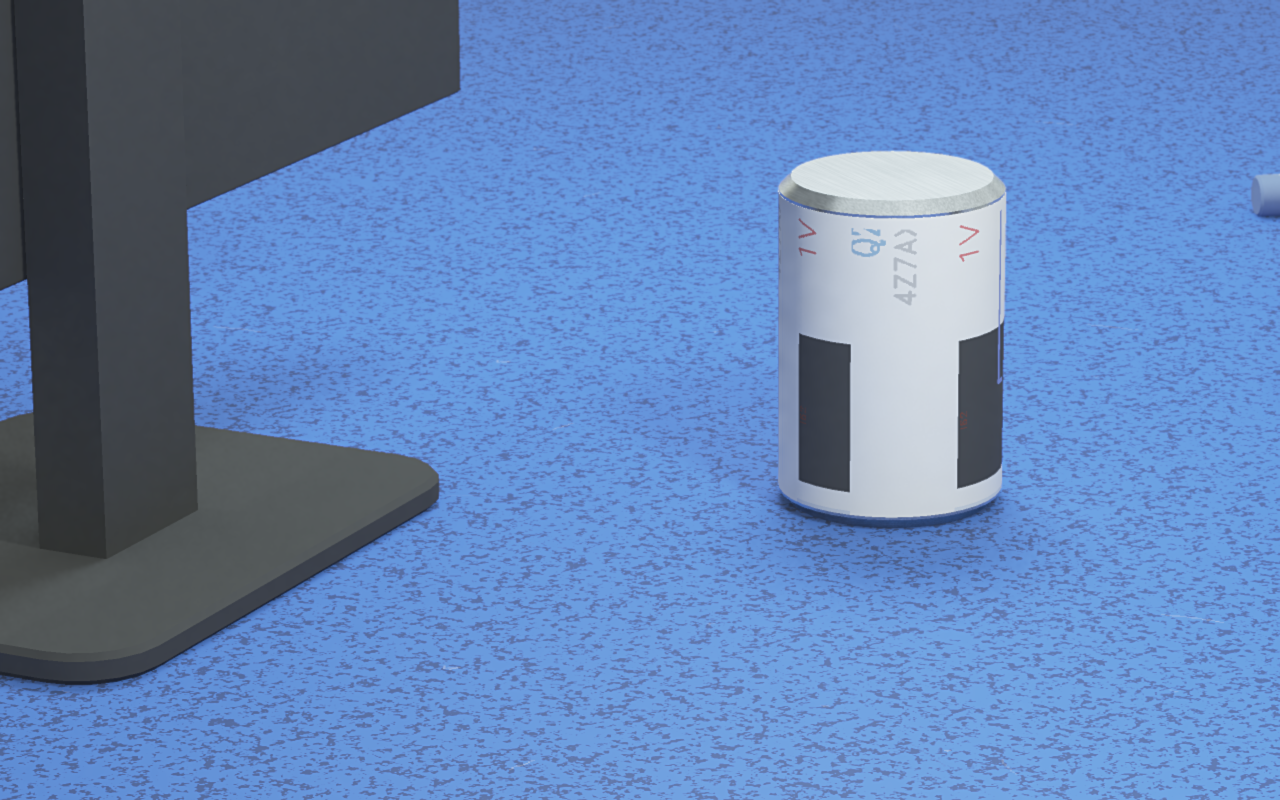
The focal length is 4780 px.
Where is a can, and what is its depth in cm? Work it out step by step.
Position in the image: (891, 338)
Edges: (892, 151), (892, 527)
Size in pixels = 527 - 151 = 376 px
Physical size ≈ 12.6 cm
Distance from the camera = focal length × physical size / size in pixels = 4780 × 12.6 / 376 = 160.2 cm
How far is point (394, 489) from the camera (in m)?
1.57
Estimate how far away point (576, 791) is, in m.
1.33
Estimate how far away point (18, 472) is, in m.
1.59
